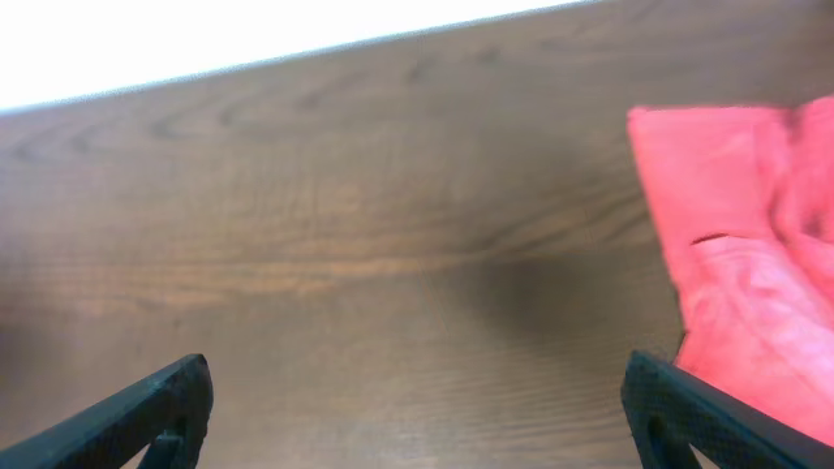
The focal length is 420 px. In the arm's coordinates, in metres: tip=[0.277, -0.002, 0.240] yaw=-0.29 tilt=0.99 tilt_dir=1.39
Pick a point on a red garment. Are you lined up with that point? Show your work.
Red garment: pixel (734, 162)
Spot straight below the gripper: (469, 459)
Error right in the image ~ 0.253 m
Error up in the image ~ 0.236 m
Image right, in the arm's axes = (cos(yaw), sin(yaw)) = (cos(-0.29), sin(-0.29)) = (0.958, -0.286)
Image up, in the arm's axes = (-sin(yaw), cos(yaw)) = (0.286, 0.958)
Move = error right * image right + error up * image up = 0.253 * (0.958, -0.286) + 0.236 * (0.286, 0.958) = (0.310, 0.154) m
Goal = tip + move = (0.277, -0.002) + (0.310, 0.154) = (0.587, 0.152) m
Distance to move = sqrt(0.310**2 + 0.154**2) = 0.346 m
Lined up (within 0.02 m)? 0.346 >= 0.02, so no
